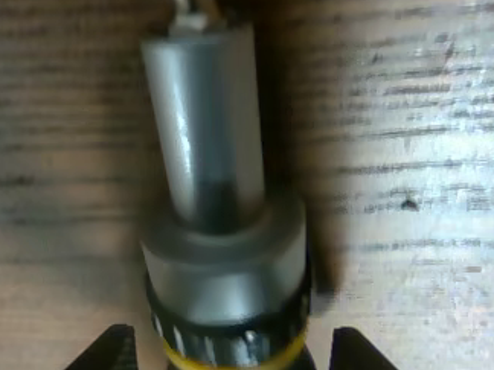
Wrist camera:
sideways offset the screwdriver near (205, 159) vs gripper -> Left: 0.3 cm.
The screwdriver near (205, 159) is how far from the camera? -> 6.3 cm.
How much should the hand move up or down, in its own frame, to line up with the screwdriver near (205, 159)? -> Up: 4.6 cm.
